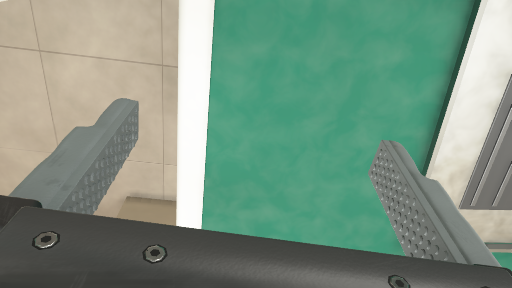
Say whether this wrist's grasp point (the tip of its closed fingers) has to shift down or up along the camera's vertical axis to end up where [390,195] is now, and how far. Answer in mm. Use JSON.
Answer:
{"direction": "down", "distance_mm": 24}

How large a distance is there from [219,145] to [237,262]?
1.641ft

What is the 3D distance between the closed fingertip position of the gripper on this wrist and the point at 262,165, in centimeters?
42.4

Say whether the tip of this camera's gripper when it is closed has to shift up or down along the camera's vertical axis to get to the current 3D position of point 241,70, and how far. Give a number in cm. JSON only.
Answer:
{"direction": "up", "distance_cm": 10.3}

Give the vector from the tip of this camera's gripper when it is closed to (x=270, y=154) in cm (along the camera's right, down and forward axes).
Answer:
(2.2, 2.0, 41.1)

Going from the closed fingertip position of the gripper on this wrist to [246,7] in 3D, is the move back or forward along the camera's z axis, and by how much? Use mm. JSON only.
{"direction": "forward", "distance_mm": 297}

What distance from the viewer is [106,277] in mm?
63

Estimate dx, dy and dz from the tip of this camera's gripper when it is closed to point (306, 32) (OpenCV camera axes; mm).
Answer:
(67, -148, 313)

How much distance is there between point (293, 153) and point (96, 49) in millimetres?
952

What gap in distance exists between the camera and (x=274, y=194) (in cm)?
61.8

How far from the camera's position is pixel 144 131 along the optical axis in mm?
1382

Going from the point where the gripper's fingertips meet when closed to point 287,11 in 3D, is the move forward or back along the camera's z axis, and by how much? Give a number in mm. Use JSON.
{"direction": "forward", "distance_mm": 299}

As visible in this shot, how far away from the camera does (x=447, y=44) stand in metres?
0.485

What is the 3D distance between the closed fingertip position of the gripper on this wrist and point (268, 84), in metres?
0.361

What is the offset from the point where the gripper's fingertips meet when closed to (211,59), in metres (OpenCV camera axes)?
(-0.064, -0.117, 0.334)

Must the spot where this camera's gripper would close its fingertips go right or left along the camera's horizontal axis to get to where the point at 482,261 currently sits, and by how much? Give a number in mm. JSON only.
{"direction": "right", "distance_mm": 64}

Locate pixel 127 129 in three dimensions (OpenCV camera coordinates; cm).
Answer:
(-5.2, -0.6, 14.2)

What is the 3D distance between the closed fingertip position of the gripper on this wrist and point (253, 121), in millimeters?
382

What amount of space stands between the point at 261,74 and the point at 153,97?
2.930ft

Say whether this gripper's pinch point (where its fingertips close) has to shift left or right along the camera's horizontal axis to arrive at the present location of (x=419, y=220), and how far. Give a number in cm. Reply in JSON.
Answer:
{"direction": "right", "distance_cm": 5.5}
